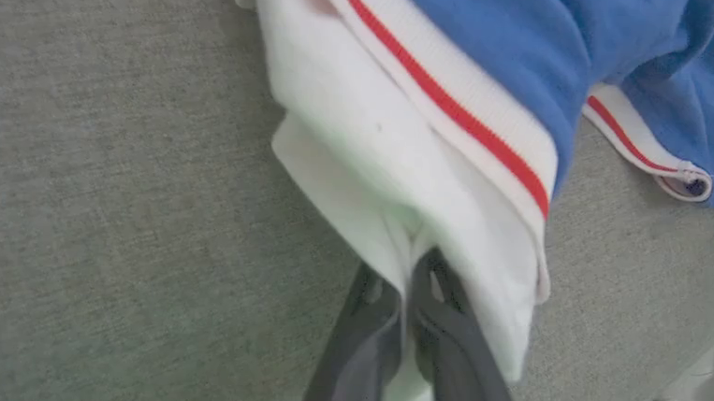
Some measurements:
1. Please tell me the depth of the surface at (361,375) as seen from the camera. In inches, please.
The surface at (361,375) sits about 2.7 inches away.
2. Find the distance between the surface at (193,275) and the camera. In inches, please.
Looks like 4.8 inches.
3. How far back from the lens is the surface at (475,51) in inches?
4.4 inches or so.
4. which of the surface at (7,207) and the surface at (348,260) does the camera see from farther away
The surface at (348,260) is further.
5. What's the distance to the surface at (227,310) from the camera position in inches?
It's 4.9 inches away.
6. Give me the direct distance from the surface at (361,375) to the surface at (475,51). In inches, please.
Approximately 3.3 inches.
